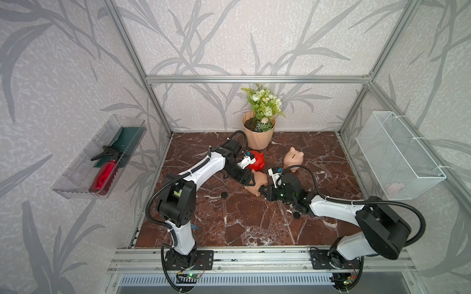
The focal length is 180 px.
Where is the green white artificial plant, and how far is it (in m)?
(265, 111), 0.940 m
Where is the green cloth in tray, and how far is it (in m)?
(126, 139), 0.763 m
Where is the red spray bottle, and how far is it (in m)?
(109, 175), 0.579 m
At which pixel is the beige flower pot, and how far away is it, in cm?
(259, 132), 98.0 cm
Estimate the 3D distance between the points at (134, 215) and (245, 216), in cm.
55.4
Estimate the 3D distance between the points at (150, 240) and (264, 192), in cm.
55.5
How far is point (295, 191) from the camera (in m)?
0.676
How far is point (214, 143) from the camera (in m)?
1.170
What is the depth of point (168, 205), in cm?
50.1
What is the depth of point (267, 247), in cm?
79.3
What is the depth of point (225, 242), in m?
0.798
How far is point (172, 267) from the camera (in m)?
0.729
